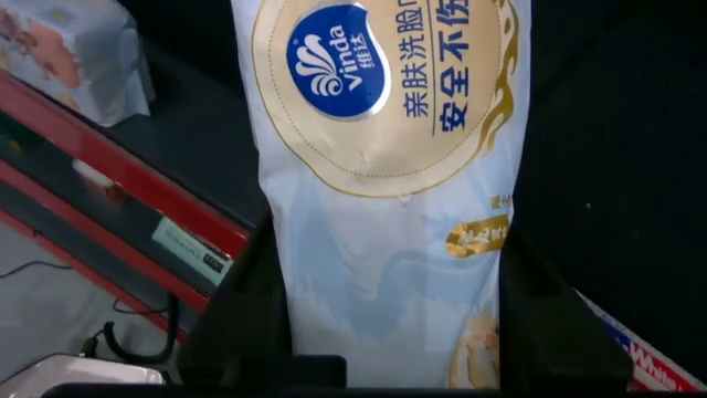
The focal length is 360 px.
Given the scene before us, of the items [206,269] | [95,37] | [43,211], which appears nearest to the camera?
[95,37]

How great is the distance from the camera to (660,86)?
1.182 ft

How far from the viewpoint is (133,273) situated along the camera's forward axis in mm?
1061

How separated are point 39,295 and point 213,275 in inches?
30.04

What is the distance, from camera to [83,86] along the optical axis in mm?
329

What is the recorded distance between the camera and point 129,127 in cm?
38.1

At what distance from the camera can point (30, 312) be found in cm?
106.4

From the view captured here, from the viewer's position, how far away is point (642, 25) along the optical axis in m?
0.344

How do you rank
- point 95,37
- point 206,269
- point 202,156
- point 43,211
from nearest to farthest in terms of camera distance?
point 95,37
point 202,156
point 206,269
point 43,211

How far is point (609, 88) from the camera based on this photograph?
1.243ft

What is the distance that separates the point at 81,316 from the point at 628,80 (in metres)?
1.372

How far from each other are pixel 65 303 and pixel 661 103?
1.421 meters

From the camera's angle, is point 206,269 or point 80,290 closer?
point 206,269

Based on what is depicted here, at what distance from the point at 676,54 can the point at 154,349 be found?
1286 millimetres

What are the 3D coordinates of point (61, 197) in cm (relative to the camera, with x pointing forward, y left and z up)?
(73.4, 57.5, 0.2)

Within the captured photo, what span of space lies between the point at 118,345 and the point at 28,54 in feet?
3.295

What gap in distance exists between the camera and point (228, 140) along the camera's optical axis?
15.83 inches

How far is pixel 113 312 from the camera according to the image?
1100mm

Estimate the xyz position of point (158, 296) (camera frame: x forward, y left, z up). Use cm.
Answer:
(104.9, 54.6, -28.2)

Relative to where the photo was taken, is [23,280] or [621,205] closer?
[621,205]

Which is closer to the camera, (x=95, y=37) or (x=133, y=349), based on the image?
(x=95, y=37)

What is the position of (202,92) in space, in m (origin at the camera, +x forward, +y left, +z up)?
(0.423, 0.169, 0.123)

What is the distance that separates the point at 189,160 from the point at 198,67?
12.9 cm
